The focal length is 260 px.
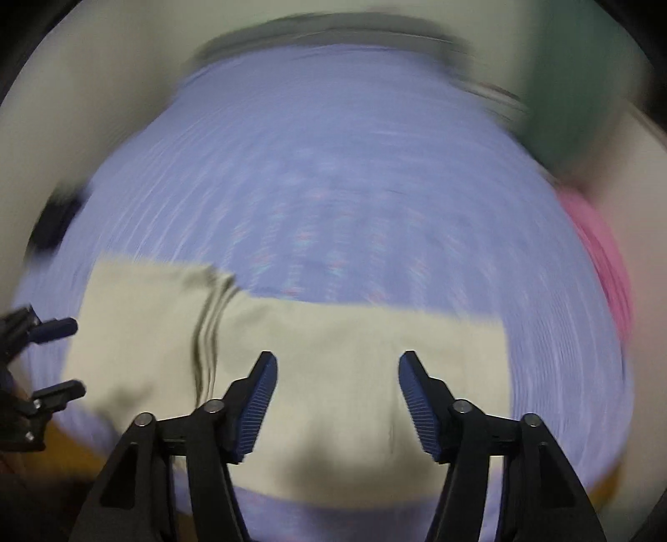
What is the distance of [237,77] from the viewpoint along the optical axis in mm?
999

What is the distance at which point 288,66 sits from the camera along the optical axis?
1030 mm

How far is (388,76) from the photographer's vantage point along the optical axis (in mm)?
971

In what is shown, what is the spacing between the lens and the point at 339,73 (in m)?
0.966

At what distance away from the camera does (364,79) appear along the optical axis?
0.933 m
